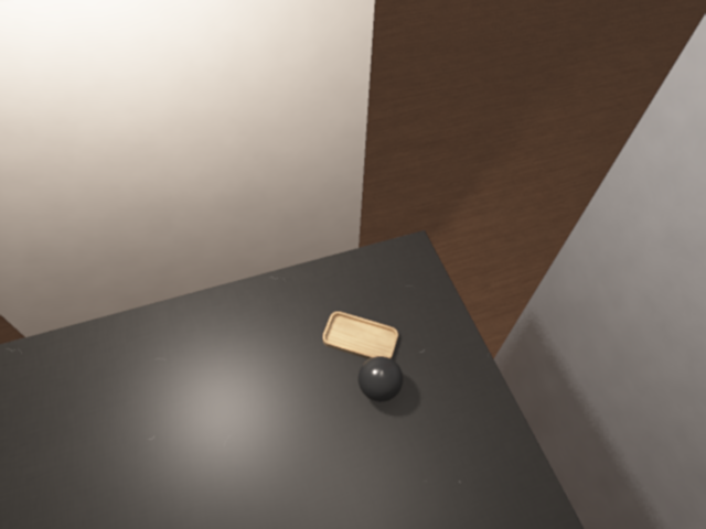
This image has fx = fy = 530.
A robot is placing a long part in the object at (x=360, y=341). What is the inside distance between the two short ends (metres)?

0.091

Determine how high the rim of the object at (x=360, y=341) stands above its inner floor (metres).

0.008

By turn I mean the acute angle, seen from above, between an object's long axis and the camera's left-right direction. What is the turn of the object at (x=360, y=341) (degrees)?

18

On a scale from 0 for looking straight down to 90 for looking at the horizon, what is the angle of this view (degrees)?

34

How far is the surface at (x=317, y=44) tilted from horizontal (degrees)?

90

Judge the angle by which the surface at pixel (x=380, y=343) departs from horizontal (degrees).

0

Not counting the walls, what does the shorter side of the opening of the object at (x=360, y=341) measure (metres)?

0.046

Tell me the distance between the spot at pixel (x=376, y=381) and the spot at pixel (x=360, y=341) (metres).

0.094

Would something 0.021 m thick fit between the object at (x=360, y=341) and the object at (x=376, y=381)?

no

